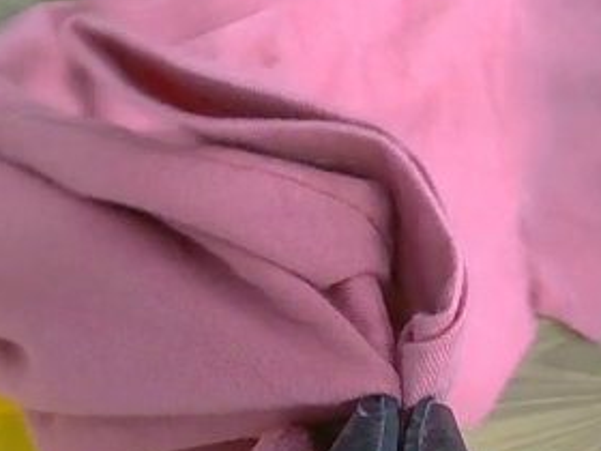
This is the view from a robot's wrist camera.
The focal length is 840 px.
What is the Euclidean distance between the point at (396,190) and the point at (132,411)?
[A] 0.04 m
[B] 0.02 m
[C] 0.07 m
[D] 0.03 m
C

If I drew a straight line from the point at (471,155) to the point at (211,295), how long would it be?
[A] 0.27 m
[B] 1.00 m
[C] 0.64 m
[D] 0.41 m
A

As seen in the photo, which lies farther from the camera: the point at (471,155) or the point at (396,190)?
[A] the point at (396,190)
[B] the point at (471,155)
B

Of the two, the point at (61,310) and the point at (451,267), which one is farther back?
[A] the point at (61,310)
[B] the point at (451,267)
A

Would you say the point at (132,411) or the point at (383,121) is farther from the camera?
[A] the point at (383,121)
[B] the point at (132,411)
A

